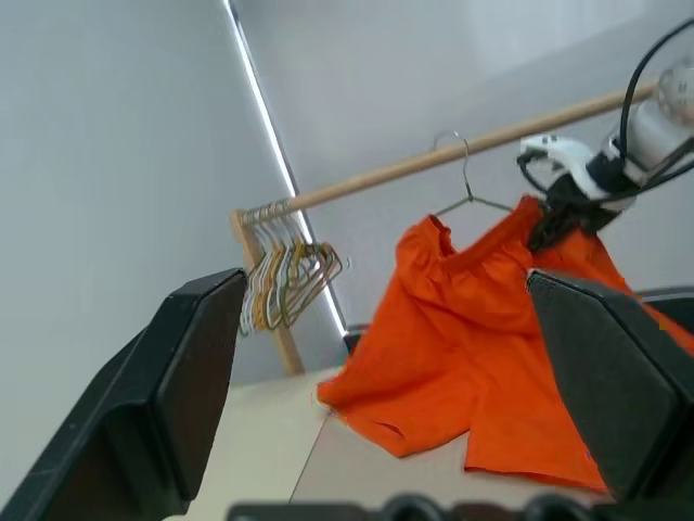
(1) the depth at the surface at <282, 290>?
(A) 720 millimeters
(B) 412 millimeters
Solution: A
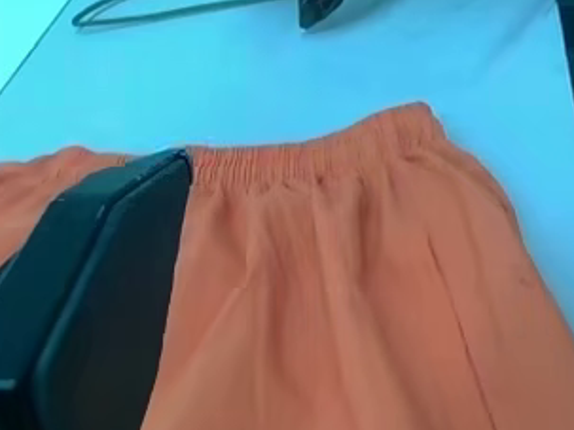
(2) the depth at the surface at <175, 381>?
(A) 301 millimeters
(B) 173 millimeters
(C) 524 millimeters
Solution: A
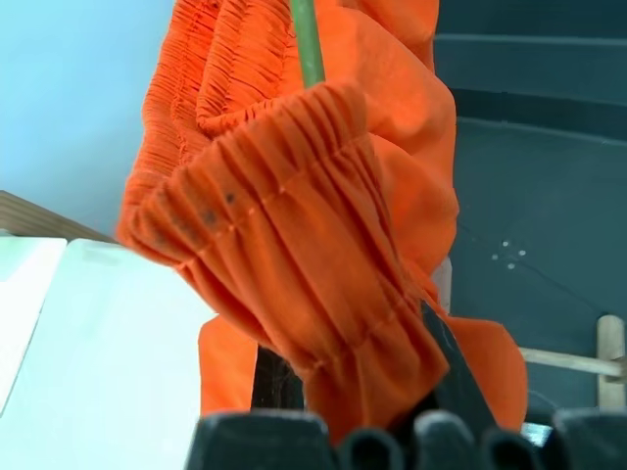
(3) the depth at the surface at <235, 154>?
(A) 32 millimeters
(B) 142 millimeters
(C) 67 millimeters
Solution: C
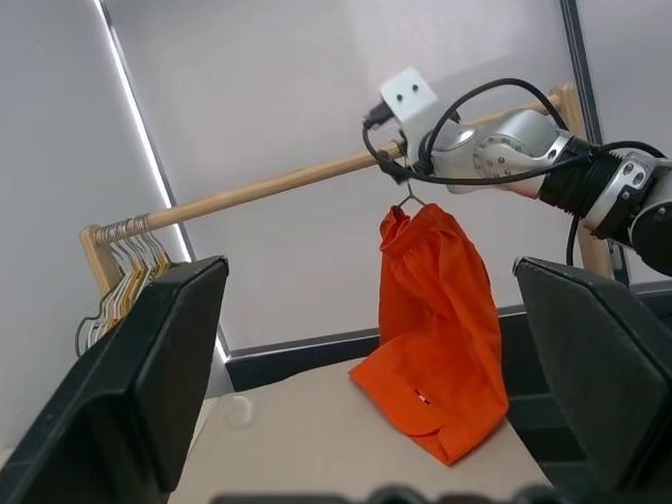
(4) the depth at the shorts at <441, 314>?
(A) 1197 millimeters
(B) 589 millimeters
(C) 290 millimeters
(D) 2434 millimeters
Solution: B
